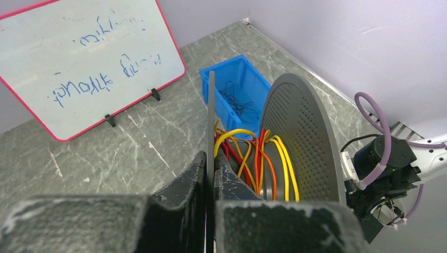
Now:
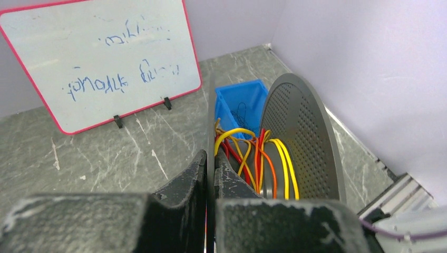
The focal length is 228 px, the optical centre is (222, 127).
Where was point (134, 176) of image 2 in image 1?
[136, 170]
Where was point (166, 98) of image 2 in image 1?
[153, 90]
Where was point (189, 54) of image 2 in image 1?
[167, 41]
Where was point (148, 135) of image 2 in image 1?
[143, 129]
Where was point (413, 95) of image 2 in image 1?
[394, 43]
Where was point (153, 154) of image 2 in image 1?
[150, 146]
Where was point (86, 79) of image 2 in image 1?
[69, 83]
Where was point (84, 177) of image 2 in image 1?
[87, 179]
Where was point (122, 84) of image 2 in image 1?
[106, 82]
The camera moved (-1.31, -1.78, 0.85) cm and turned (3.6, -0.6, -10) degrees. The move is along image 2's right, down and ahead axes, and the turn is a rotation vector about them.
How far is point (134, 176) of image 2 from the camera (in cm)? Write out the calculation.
Match in image 1: (136, 170)
Lens distortion: small
Without the rotation = (136, 170) rotated by (-3.6, 0.6, 10) degrees = (130, 169)
Shift in y = 169 - 176 = -7 px, too small to triangulate
Estimated depth ≈ 58.6 cm
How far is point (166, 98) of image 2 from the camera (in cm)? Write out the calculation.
Match in image 1: (153, 90)
Lens distortion: small
Without the rotation = (153, 90) rotated by (-3.6, 0.6, 10) degrees = (162, 94)
Shift in x = 162 - 166 = -4 px, too small to triangulate
Estimated depth ≈ 69.3 cm
